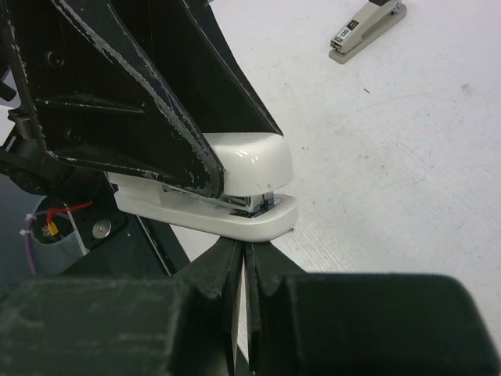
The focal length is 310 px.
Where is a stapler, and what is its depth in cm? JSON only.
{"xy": [378, 15], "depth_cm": 46.6}
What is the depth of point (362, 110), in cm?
43.9
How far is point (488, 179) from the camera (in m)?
0.36
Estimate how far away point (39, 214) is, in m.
0.48
